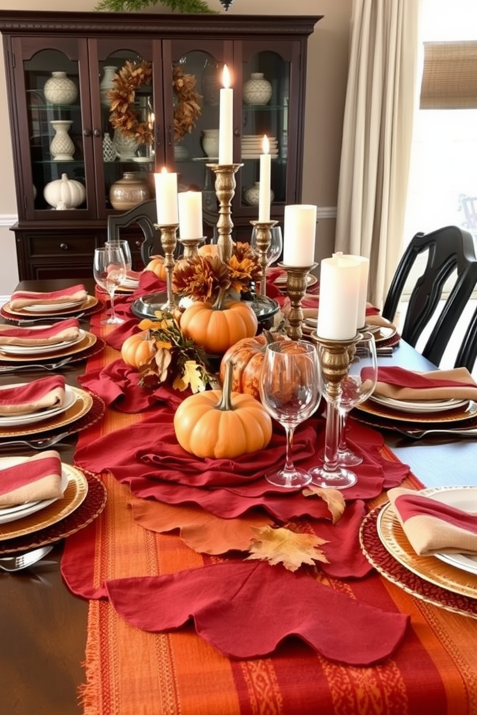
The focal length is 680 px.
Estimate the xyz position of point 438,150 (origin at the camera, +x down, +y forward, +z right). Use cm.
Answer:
(-138, 453, 133)

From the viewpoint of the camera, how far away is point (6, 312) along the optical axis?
1990mm

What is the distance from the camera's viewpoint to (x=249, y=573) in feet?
2.66

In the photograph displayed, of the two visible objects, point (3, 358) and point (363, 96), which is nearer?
point (3, 358)

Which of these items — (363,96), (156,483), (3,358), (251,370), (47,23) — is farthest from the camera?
(363,96)

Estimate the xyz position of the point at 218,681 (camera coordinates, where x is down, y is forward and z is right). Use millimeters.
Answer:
(309, 662, -19)

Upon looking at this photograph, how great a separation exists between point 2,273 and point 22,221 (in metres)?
0.70

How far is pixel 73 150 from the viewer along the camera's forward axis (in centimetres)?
365

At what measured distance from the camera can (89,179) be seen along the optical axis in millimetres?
3660

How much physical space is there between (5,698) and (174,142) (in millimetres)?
3420

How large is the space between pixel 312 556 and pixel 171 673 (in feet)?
0.79

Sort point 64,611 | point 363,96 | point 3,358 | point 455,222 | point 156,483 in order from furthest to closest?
point 455,222 > point 363,96 > point 3,358 > point 156,483 > point 64,611

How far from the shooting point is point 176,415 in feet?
3.59

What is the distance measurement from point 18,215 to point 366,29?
2.24 m

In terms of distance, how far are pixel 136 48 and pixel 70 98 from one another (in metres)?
0.44

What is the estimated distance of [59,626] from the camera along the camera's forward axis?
736 millimetres

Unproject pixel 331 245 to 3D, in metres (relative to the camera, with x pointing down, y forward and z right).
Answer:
(-0.74, 4.46, 0.61)

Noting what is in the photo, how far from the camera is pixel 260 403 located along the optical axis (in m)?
1.12

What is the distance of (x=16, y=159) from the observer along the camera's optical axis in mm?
3573

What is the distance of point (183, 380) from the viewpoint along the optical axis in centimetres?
133

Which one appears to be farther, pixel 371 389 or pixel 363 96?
pixel 363 96

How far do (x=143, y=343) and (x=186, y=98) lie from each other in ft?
8.54
